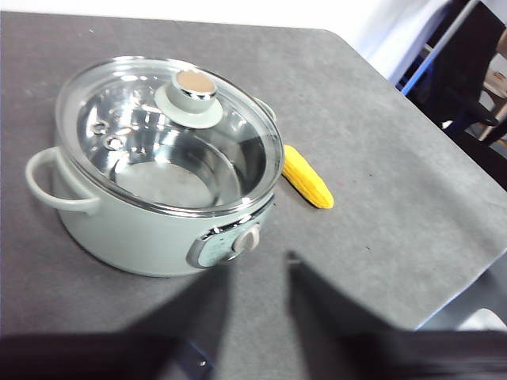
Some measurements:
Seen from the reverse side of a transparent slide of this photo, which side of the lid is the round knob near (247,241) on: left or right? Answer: Left
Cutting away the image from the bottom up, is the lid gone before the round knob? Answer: No
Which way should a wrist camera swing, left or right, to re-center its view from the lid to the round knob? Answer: Right
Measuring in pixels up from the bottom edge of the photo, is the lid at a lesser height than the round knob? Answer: No
